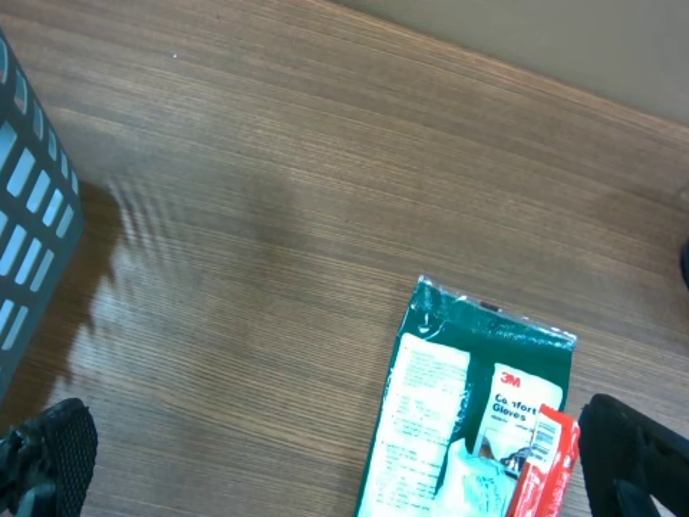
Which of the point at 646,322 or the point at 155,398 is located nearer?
the point at 155,398

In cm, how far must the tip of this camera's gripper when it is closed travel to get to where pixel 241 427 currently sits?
24.7

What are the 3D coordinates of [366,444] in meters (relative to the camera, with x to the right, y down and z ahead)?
(0.015, 0.131, 0.327)

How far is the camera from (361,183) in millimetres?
388

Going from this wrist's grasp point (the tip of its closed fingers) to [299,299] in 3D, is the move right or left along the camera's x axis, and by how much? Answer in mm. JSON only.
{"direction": "left", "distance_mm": 32}

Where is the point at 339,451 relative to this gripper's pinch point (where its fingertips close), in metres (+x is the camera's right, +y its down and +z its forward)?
(-0.001, 0.100, 0.228)

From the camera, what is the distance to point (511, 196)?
16.01 inches

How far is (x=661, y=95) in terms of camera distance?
0.439 m

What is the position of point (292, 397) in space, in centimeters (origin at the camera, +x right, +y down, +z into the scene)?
(-3.7, 9.8, 32.9)

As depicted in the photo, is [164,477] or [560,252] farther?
[560,252]

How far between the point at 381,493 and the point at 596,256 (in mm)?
266

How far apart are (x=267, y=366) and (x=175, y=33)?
0.976 ft

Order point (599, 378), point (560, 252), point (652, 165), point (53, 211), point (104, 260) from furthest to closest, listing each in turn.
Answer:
point (652, 165), point (560, 252), point (599, 378), point (104, 260), point (53, 211)

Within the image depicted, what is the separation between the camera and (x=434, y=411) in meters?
0.326

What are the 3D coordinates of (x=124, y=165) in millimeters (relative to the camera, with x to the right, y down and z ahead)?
(-172, -72, 360)

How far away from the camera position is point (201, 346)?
0.329 meters

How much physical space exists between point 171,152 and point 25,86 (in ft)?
0.481

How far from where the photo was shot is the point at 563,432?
0.337 meters

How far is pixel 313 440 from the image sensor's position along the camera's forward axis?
0.323 meters

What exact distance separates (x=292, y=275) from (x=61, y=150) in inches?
6.75

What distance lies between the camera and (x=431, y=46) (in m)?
0.441

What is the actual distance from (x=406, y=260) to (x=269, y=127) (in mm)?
160

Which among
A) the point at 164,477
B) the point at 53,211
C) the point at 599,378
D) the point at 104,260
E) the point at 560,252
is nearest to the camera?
the point at 53,211

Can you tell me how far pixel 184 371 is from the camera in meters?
0.323

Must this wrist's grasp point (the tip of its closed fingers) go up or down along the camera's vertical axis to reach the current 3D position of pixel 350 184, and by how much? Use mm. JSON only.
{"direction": "up", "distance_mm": 95}

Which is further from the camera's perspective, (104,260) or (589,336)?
(589,336)

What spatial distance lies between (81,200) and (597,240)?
1.393 ft
